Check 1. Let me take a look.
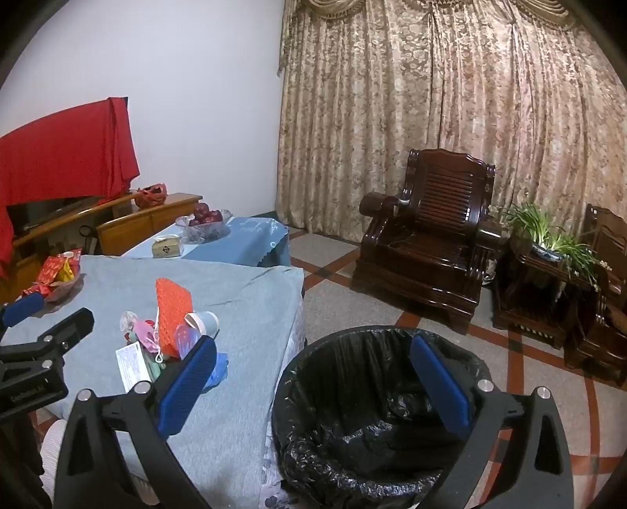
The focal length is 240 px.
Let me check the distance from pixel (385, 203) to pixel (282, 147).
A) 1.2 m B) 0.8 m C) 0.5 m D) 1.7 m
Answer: D)
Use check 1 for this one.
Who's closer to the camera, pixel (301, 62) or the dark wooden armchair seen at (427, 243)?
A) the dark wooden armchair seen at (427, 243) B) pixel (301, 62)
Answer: A)
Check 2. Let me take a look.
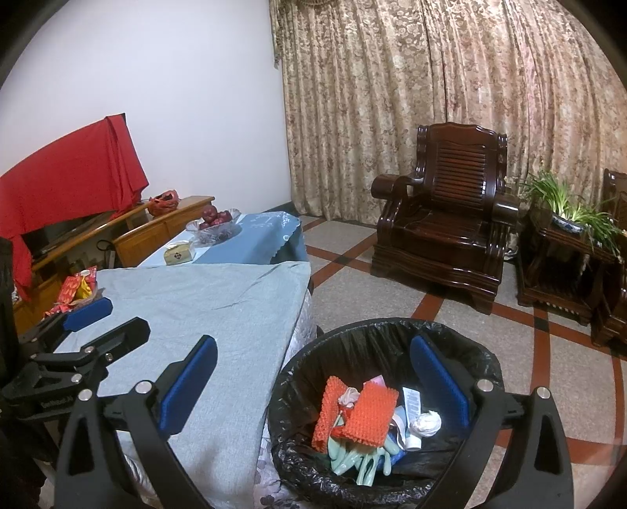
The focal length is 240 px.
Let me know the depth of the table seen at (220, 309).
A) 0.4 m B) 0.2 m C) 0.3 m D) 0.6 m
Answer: D)
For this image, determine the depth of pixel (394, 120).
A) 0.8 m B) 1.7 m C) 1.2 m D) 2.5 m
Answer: B)
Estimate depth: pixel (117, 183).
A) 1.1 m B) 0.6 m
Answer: A)
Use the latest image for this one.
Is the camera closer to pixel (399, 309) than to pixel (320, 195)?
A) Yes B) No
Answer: A)
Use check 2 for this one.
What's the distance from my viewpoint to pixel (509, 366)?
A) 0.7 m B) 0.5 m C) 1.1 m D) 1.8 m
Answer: A)
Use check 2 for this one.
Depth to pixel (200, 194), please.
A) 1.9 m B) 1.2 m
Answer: A)
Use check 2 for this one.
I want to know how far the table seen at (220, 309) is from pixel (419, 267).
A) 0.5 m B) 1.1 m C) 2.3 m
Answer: B)
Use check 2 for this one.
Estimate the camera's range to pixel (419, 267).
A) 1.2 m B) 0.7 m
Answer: A)
